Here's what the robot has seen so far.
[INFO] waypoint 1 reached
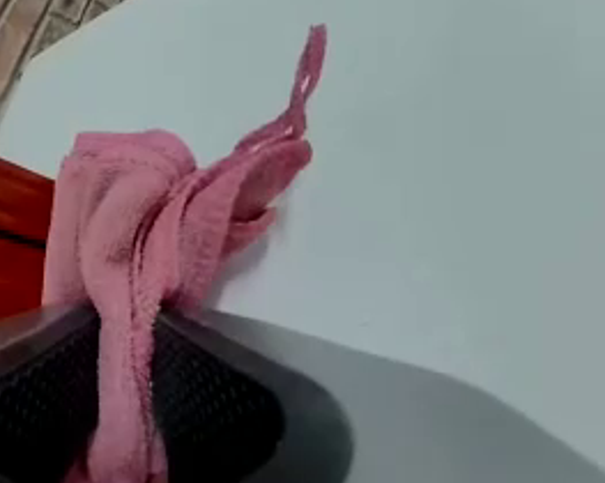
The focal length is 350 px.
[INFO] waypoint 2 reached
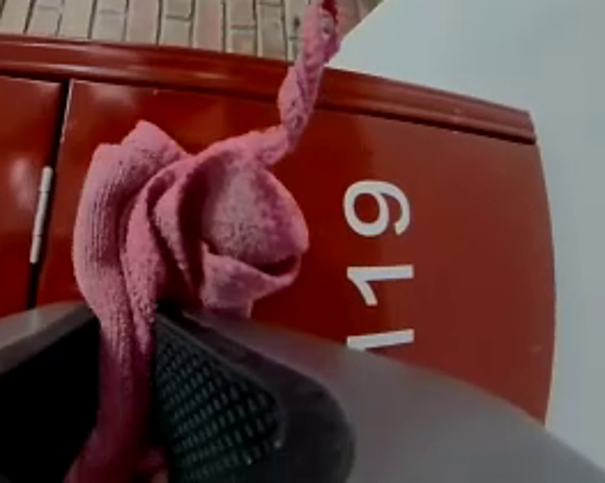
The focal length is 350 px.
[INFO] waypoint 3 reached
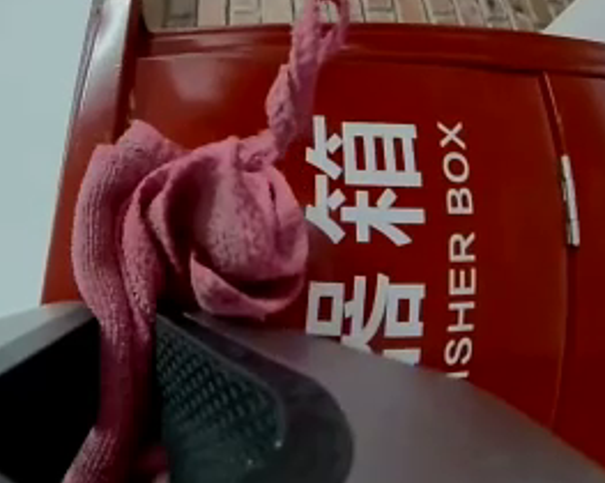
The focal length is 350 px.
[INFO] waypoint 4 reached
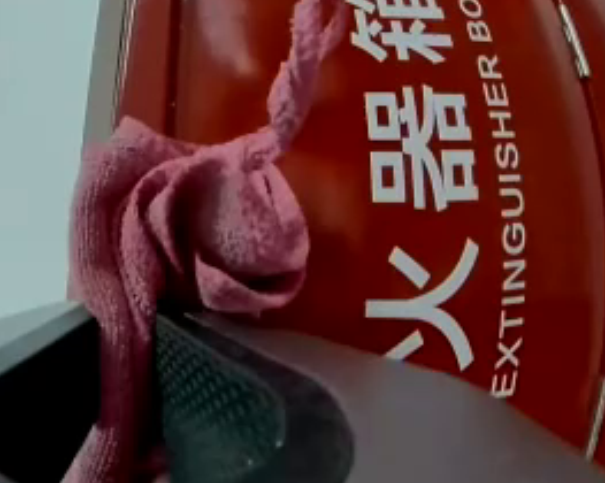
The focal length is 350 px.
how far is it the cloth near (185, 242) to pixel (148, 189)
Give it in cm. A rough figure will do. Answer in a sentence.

My estimate is 2 centimetres.

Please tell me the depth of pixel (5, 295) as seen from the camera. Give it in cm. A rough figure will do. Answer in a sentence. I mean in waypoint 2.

The depth is 10 centimetres.

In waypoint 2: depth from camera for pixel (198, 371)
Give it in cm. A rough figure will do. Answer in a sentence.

It's 9 centimetres away.

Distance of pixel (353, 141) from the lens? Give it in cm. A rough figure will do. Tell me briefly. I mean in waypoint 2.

Depth: 16 centimetres.

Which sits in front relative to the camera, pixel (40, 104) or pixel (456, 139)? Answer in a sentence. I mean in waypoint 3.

Pixel (456, 139) is nearer.

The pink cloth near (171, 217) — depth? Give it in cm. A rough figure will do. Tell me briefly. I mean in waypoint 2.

10 centimetres.

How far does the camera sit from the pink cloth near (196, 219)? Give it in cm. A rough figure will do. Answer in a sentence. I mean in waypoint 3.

It's 10 centimetres away.

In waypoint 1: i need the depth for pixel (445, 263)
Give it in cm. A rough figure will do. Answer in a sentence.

It's roughly 11 centimetres from the lens.

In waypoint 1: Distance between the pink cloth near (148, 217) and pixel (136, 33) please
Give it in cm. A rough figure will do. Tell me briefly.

roughly 19 centimetres

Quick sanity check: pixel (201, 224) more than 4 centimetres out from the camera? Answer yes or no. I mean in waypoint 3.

yes

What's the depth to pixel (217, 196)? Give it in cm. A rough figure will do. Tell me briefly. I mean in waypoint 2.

Roughly 11 centimetres from the viewpoint.

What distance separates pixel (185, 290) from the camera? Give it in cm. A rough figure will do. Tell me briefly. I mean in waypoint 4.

Somewhere near 11 centimetres.

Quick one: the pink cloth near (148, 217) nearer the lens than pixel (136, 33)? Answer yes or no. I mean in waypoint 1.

yes

